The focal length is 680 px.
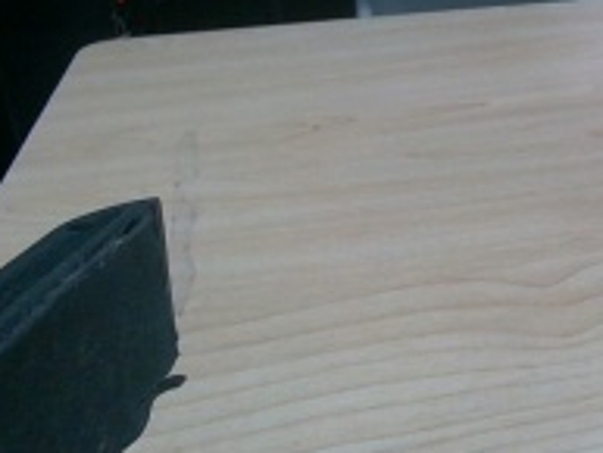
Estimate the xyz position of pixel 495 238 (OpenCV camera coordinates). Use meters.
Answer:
(0.073, 0.005, 0.247)

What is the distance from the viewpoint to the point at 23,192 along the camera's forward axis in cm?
32.1

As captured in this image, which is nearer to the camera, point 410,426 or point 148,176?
point 410,426

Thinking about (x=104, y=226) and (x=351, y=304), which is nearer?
(x=104, y=226)

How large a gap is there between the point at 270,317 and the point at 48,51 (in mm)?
1327

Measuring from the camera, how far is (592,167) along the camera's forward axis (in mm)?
287

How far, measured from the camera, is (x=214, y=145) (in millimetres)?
346

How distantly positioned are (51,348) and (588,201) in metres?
0.24

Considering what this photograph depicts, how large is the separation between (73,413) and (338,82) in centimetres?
35.2

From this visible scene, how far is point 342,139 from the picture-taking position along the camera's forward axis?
337 mm

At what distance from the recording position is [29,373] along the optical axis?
0.226ft

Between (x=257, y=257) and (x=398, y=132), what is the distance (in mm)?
119

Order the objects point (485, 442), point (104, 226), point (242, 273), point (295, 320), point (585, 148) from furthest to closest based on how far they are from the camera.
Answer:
point (585, 148), point (242, 273), point (295, 320), point (485, 442), point (104, 226)

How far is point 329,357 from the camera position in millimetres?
205

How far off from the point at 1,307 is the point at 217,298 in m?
0.17

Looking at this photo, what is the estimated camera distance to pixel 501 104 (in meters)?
0.36

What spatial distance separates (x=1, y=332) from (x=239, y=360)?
145 millimetres

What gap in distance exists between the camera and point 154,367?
0.305 feet

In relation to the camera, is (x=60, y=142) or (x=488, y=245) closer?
(x=488, y=245)

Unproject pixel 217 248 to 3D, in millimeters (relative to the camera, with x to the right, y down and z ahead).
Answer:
(-30, 8, 264)

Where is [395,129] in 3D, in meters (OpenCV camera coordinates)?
(0.048, -0.049, 0.341)

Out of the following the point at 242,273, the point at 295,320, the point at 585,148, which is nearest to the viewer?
the point at 295,320

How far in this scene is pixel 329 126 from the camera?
1.161 feet
